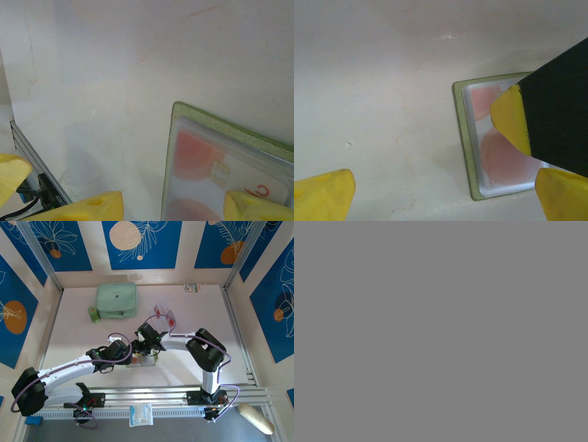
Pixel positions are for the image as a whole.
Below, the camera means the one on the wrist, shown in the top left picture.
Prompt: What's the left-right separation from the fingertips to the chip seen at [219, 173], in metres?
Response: It's 0.020 metres right.

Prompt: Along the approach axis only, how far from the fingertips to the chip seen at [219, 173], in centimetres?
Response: About 0.6 centimetres along the axis.

